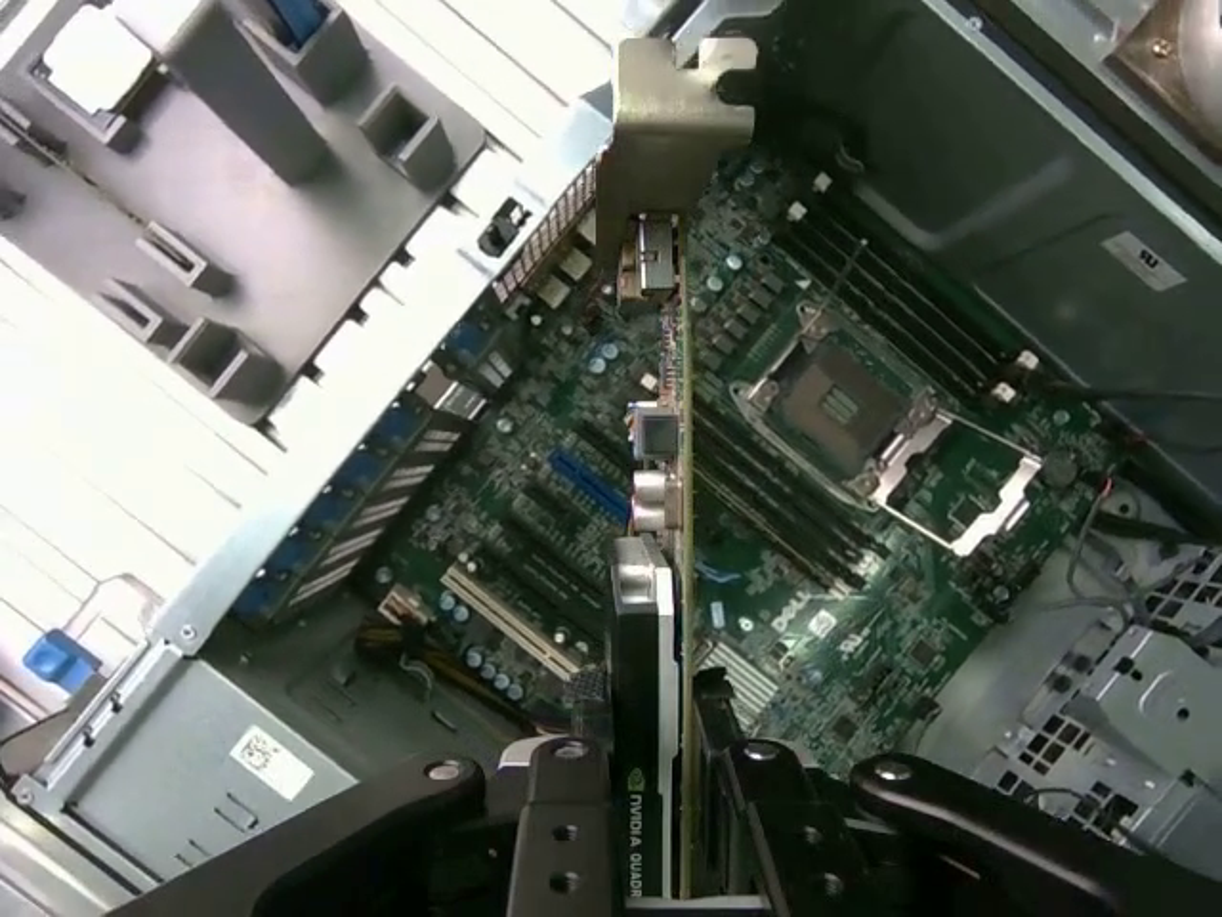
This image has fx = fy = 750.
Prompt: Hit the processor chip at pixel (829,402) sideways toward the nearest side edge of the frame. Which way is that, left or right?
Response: right

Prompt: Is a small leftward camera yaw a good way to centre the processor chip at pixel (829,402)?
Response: no

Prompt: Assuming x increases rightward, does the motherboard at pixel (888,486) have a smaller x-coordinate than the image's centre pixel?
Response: no

